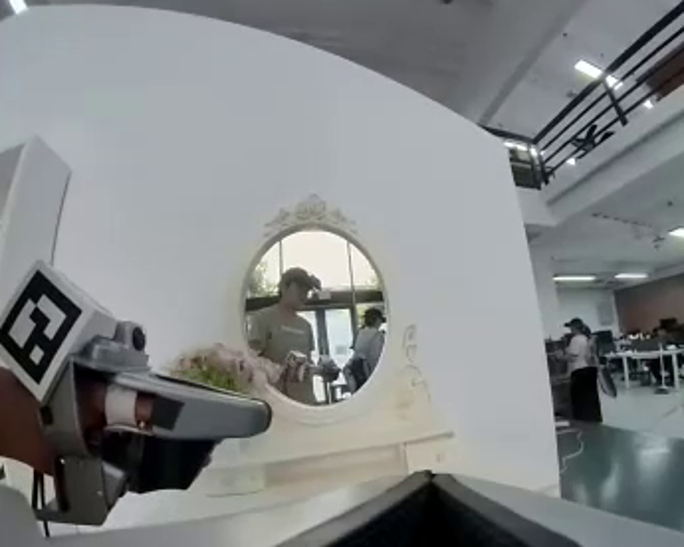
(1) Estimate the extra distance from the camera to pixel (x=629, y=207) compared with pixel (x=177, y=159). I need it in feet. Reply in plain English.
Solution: Estimated 4.4 ft.
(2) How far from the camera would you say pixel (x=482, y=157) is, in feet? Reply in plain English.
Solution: 4.0 ft from the camera.
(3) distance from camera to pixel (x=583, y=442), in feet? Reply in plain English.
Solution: Depth: 6.1 ft.
